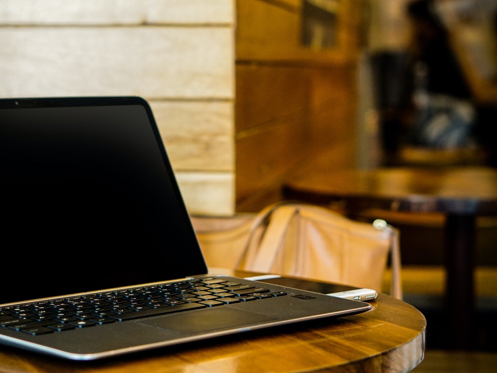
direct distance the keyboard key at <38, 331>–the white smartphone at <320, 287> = 26 cm.
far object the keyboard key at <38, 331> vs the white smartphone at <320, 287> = The white smartphone.
